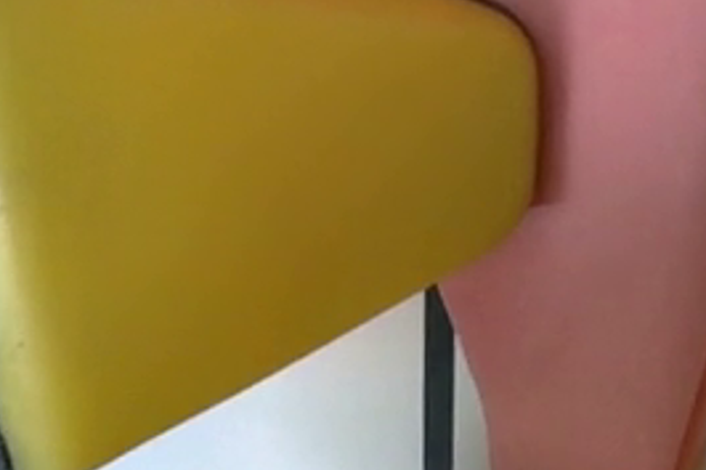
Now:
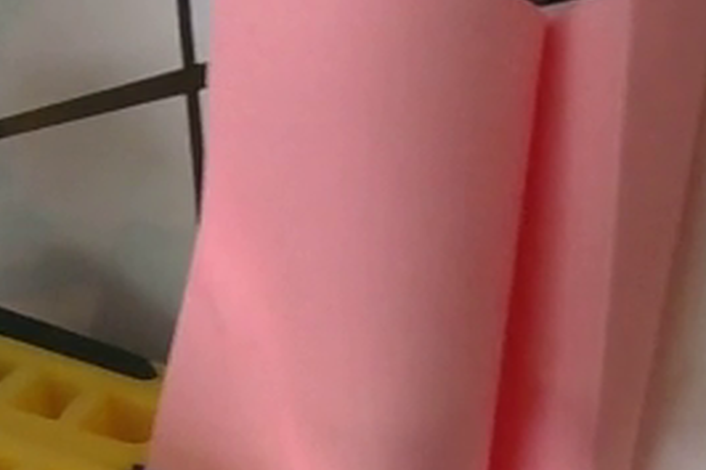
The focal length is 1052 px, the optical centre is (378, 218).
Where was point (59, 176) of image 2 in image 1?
out of view
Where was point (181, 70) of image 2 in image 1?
out of view
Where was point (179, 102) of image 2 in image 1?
out of view
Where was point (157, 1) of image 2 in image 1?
out of view
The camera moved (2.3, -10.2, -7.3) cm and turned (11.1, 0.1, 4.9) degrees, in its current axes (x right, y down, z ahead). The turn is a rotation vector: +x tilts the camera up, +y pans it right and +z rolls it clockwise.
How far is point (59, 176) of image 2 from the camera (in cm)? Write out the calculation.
In image 1: out of view, so can't triangulate
Depth ≈ 19.8 cm
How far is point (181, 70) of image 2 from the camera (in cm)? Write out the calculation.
In image 1: out of view, so can't triangulate
Depth ≈ 16.6 cm
